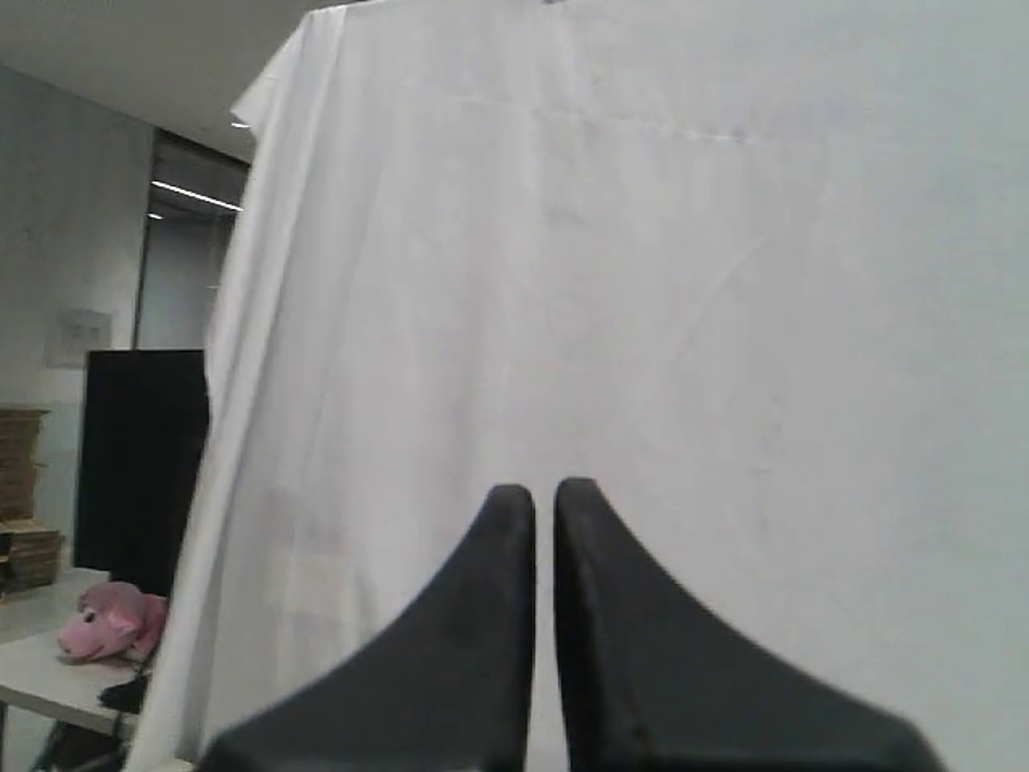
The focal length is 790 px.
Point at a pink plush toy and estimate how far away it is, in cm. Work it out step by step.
Position in the image: (119, 620)
Edge pixels: (112, 583), (112, 653)
Span in the image = 653 − 583 = 70 px
True span ≈ 11.6 cm
Depth = focal length × true span ÷ span in the image = 790 × 11.6 ÷ 70 = 130.9 cm
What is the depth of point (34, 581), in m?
4.340
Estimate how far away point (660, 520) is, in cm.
80.8
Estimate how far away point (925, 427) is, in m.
0.734
